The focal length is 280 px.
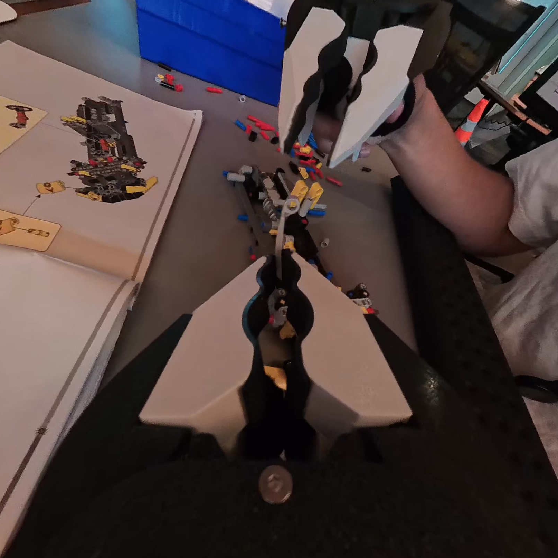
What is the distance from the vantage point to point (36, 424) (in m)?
0.12

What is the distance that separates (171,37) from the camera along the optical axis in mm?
371

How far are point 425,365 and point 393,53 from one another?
17.2 cm

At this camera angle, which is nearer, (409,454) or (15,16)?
(409,454)

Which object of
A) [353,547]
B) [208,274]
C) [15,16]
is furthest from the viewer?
[15,16]

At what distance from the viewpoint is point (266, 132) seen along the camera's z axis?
399 mm

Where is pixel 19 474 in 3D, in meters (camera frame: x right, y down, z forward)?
(-0.107, 0.081, 0.111)

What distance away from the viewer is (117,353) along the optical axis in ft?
0.52

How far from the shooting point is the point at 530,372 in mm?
282

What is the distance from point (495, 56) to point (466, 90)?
0.11 m

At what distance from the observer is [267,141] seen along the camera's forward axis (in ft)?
1.26

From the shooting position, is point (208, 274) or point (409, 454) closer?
point (409, 454)

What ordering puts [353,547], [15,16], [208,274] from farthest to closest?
[15,16], [208,274], [353,547]

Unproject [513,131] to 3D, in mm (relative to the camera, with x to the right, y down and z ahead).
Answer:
(2477, -1548, 2996)

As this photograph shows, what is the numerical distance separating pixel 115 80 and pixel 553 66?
0.86m

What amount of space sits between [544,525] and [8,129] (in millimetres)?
473

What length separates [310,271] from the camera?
0.383 feet

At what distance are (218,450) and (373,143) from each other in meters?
0.30

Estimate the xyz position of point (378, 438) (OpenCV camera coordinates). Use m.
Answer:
(0.022, 0.035, 0.059)

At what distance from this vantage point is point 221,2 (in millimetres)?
346

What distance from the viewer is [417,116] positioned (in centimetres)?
29.4

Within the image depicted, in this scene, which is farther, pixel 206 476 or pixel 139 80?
pixel 139 80

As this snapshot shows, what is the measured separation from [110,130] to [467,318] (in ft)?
1.29
